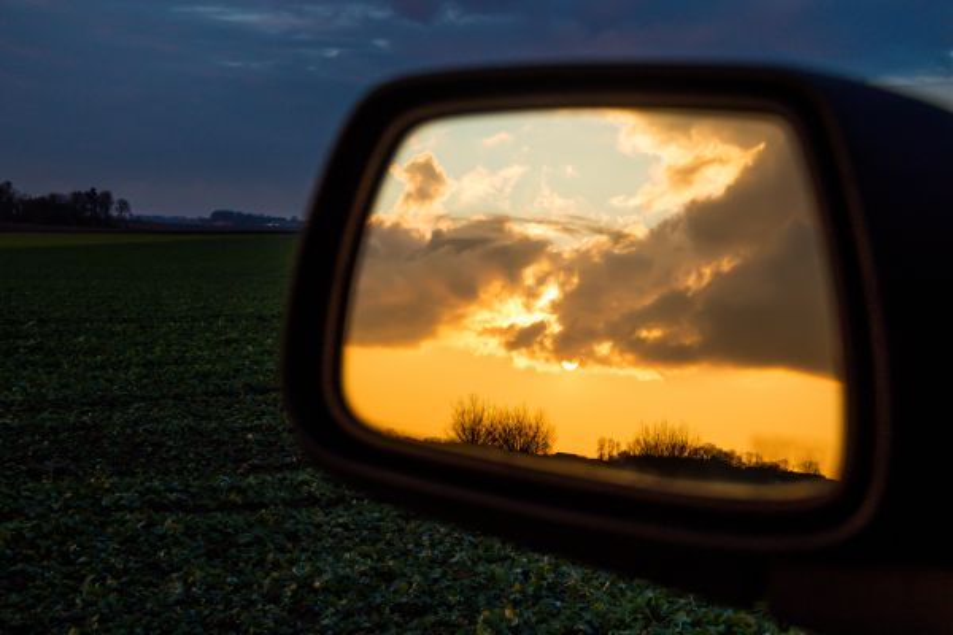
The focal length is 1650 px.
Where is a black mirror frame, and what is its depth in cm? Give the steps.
Location: (550, 494)
Edge pixels: (302, 242), (883, 437)
Size in pixels = √((883 - 302)² + (437 - 242)²) = 613 px
True size ≈ 20.0 cm
Distance = focal length × true size / size in pixels = 1650 × 20.0 / 613 = 53.8 cm
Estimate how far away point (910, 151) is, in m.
0.48
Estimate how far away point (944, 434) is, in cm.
46.1
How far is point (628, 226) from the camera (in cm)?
58.8
